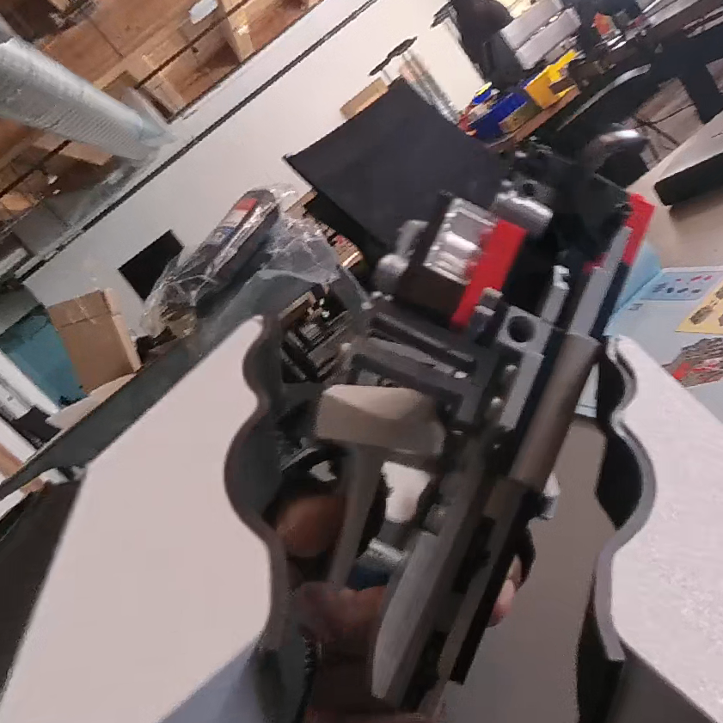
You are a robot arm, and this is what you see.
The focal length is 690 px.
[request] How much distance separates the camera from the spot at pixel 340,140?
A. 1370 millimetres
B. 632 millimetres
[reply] A. 1370 millimetres
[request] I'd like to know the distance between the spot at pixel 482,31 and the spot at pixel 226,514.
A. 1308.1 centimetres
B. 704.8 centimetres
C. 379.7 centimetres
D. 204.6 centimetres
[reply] C. 379.7 centimetres
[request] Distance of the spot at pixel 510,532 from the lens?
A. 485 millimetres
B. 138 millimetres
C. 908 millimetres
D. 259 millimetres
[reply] B. 138 millimetres
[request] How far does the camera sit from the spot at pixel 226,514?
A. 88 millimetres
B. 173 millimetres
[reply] A. 88 millimetres
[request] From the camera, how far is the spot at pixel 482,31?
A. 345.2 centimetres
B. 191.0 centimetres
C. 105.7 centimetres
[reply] A. 345.2 centimetres
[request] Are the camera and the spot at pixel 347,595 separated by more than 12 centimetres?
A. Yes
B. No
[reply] A. Yes
